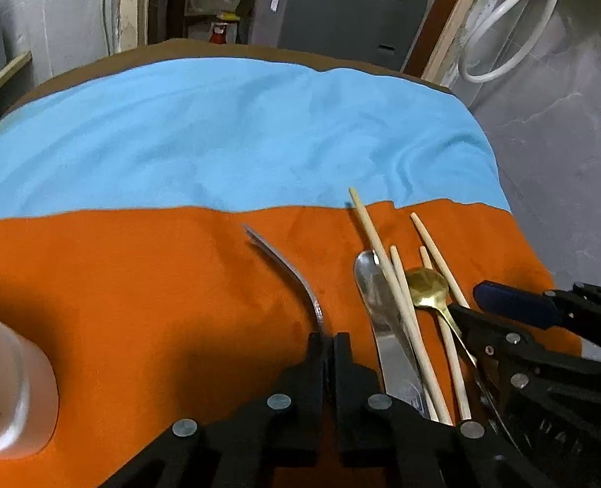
> What's the camera depth reading for point column 567, row 350? Answer in centimetres. Leave out the unit.
14.0
> In this picture, how far from the camera is point column 394, row 419? Answer in centimetres. Leave out the unit.
6.6
> Which is nearer to us in this shot, point column 519, row 187 or point column 206, row 366?
point column 206, row 366
